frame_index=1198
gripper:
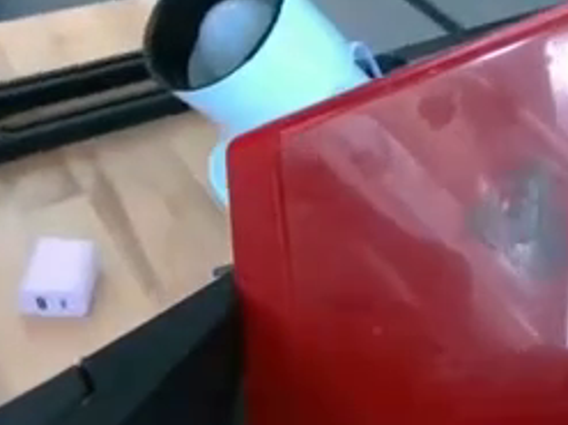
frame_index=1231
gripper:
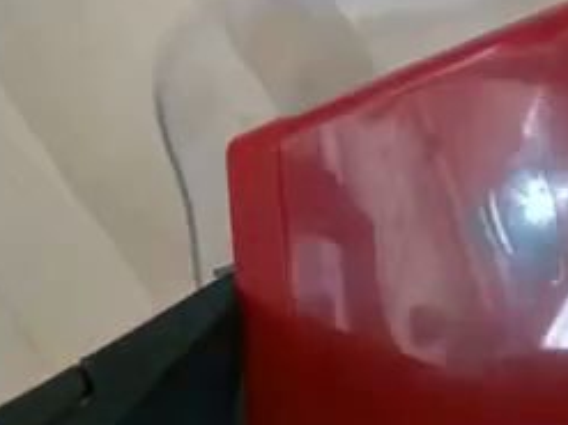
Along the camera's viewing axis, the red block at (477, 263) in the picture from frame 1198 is 0.078 meters out.
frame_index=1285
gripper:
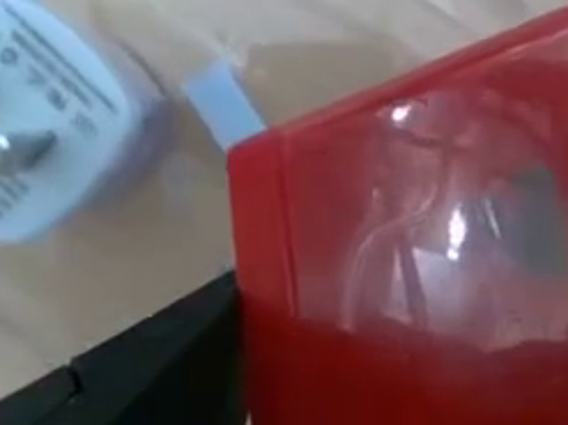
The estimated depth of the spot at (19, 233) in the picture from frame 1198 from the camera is 0.562 meters.
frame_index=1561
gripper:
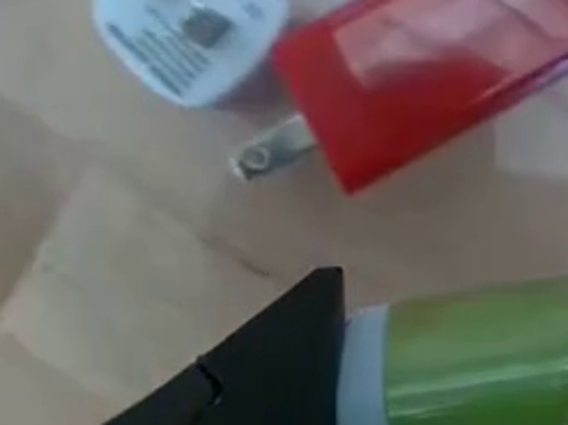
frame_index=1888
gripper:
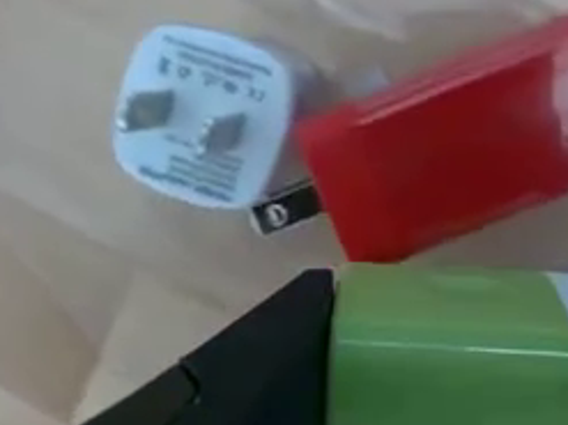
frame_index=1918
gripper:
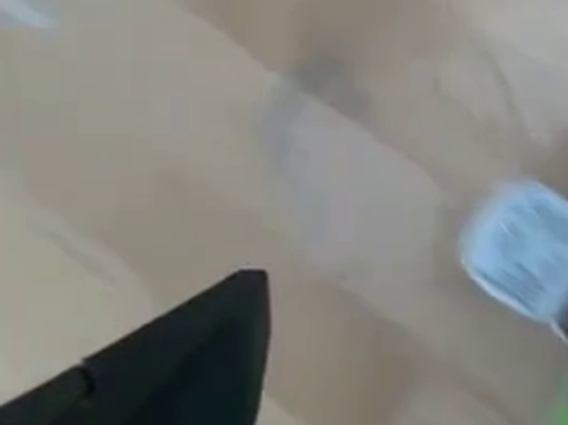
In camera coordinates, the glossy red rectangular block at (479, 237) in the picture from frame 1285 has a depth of 0.077 meters.
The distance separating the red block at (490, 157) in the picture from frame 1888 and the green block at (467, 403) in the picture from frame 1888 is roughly 0.041 meters.
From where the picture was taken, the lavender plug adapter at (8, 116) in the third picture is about 0.107 meters away.
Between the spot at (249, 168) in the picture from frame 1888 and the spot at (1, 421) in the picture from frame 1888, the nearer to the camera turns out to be the spot at (249, 168) in the picture from frame 1888.
